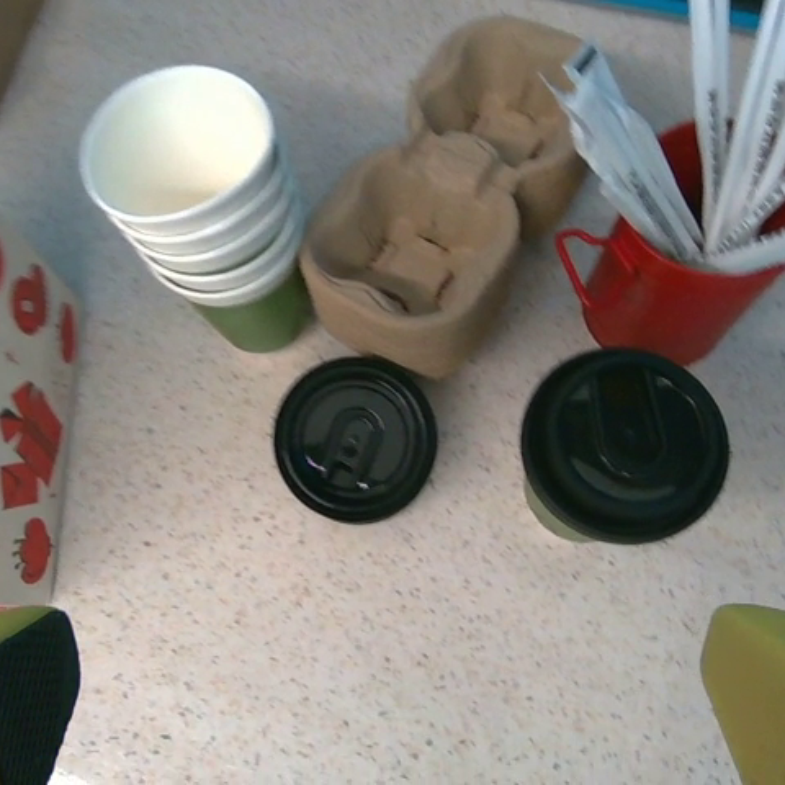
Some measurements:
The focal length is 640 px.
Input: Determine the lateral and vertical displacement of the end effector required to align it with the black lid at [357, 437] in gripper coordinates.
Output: It's 1.3 centimeters to the left and 10.7 centimeters down in the gripper's frame.
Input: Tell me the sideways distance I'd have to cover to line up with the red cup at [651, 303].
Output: Looks like 14.4 centimeters to the right.
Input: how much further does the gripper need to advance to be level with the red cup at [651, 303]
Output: 25.9 centimeters from the fingertips.
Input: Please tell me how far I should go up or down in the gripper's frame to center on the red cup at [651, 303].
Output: The TCP, moving up or down in gripper coordinates to center on the red cup at [651, 303], needs to go 3.2 centimeters down.
